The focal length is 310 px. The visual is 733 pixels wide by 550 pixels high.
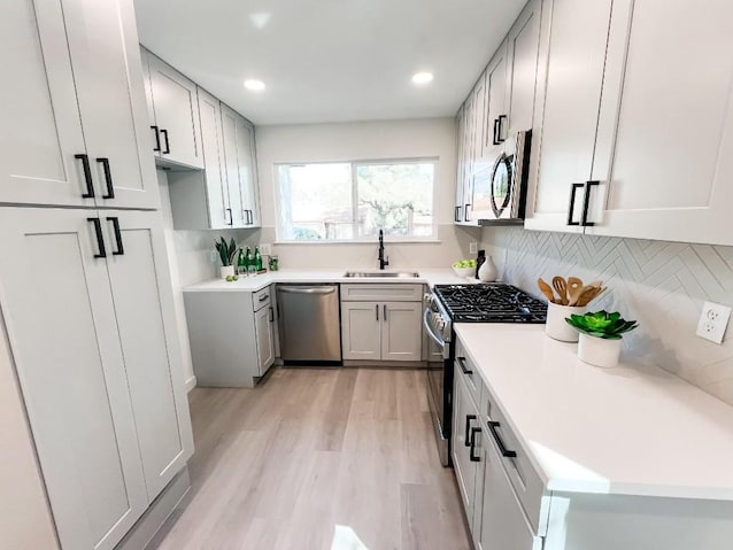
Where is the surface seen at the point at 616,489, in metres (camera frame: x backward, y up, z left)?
(-0.63, -0.44, -0.51)

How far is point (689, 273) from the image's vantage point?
98cm

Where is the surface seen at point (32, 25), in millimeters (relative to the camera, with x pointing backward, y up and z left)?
(-946, 761, 1019)

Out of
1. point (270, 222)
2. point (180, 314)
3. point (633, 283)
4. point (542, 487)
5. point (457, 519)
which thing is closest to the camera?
point (542, 487)

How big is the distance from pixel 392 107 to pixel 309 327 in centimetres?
223

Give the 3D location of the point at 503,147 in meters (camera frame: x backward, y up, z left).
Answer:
(-1.75, 0.72, -0.78)

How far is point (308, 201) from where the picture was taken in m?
3.55

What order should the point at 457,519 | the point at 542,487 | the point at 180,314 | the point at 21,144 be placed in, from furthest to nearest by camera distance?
the point at 180,314
the point at 457,519
the point at 21,144
the point at 542,487

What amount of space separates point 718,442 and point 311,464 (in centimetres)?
180

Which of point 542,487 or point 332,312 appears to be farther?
point 332,312

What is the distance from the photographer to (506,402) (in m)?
0.91

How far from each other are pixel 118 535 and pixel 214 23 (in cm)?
239

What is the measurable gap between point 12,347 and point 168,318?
633 mm

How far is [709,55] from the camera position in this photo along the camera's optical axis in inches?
26.1

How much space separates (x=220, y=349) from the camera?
2716 mm

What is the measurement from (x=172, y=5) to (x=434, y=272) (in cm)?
273

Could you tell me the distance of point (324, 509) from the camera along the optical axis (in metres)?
1.59

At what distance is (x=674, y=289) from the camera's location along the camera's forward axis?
1.03m

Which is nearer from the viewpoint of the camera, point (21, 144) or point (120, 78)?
point (21, 144)

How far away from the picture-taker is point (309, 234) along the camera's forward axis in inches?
142

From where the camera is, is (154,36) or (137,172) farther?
(154,36)

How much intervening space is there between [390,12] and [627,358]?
6.19 feet

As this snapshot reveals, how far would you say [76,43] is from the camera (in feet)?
3.56
